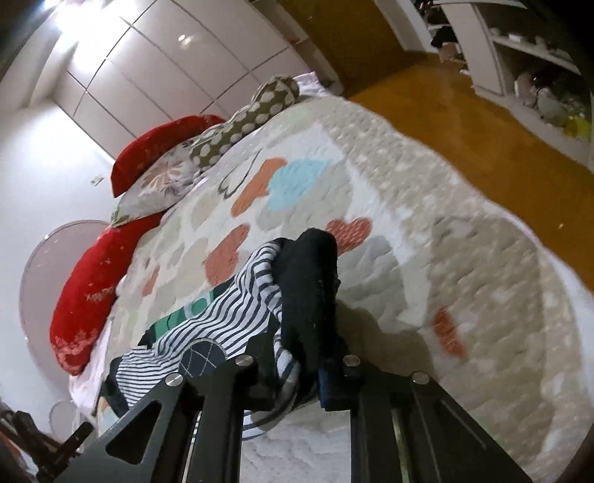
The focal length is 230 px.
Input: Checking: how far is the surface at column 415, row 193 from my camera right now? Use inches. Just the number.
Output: 6.6
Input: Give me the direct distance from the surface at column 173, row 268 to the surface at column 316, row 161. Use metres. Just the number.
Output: 0.321
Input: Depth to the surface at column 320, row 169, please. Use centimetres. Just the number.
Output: 25.7
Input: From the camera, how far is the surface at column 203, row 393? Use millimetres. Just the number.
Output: 65
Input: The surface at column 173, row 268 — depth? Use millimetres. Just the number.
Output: 395
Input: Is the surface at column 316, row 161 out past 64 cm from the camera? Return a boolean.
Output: False
